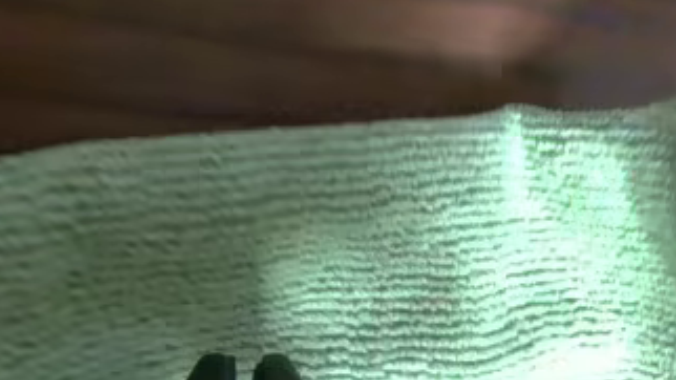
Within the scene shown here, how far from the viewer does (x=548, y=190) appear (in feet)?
0.414

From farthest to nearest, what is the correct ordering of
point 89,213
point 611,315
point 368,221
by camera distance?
point 611,315, point 368,221, point 89,213

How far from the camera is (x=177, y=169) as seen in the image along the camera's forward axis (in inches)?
3.93

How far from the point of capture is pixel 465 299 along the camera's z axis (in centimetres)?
12.2

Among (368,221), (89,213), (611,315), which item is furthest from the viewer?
(611,315)

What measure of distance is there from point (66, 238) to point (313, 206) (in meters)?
0.039

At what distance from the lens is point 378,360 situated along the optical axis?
4.55 inches

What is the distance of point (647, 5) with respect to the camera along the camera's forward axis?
15.2 centimetres

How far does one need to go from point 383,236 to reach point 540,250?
3.1 centimetres

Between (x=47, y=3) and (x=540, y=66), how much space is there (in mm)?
94

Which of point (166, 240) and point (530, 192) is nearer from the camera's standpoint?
point (166, 240)

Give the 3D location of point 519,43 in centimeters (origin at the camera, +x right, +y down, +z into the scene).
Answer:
(3.4, -2.9, 13.6)

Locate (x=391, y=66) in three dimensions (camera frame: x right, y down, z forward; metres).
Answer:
(0.009, -0.022, 0.123)

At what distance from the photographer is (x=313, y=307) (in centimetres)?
11.1

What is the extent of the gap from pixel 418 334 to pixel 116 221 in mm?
54

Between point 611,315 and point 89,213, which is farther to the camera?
point 611,315

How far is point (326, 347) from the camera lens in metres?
0.112

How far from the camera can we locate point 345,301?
4.45 inches

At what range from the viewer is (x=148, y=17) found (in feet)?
0.326

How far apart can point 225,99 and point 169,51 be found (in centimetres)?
1.2

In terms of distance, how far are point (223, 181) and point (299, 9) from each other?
32 millimetres

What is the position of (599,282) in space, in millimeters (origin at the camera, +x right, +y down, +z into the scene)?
(47, 16, 133)

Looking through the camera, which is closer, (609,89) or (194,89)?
(194,89)
